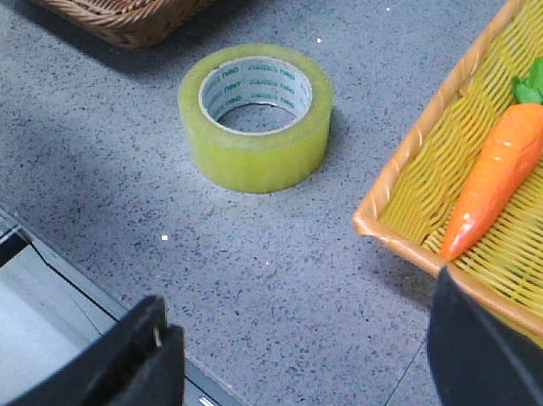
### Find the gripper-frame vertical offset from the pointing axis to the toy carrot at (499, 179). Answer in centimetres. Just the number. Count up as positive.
-4.6

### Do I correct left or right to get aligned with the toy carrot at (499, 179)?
right

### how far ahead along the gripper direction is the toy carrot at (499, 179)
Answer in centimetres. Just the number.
23.0

